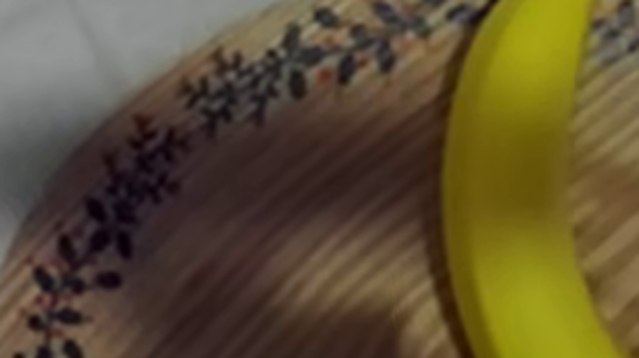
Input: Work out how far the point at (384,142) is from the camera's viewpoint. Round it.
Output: Around 25 cm.
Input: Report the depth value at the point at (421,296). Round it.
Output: Depth: 25 cm.
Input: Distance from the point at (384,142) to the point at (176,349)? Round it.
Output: ~8 cm
